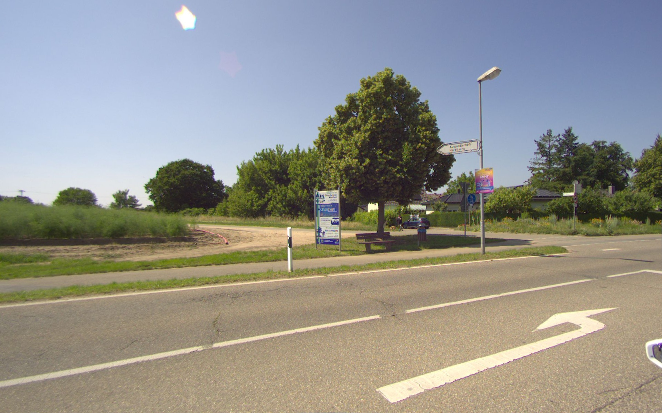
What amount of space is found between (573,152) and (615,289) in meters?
79.7

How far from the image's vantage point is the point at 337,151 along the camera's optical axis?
18.4 m

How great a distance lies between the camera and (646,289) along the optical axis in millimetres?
6532

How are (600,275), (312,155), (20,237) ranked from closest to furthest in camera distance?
(600,275) < (20,237) < (312,155)

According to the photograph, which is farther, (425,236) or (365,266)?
(425,236)

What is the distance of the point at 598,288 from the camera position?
6613 millimetres

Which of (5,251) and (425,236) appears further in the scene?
(425,236)

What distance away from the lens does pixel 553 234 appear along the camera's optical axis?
21.7m

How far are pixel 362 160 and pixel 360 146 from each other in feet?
3.11

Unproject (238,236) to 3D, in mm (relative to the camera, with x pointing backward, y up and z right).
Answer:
(-20263, -1579, -5653)

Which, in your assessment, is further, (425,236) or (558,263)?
(425,236)

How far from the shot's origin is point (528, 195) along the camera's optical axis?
41.1m

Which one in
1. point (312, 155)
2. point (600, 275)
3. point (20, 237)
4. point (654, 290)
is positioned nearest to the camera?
point (654, 290)

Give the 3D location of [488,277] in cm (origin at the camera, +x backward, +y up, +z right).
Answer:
(-738, -143, 336)

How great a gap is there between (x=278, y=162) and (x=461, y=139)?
4723 centimetres

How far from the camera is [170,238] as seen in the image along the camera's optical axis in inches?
709

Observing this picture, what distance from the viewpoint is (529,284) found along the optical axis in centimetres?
679

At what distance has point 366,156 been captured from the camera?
18.0 metres

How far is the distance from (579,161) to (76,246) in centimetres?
8579

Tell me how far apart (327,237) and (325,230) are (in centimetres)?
32

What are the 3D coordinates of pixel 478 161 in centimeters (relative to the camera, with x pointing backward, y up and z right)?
(-1223, 166, 521)

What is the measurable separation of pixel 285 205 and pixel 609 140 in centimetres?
7565

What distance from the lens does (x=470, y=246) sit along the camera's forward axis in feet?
51.5
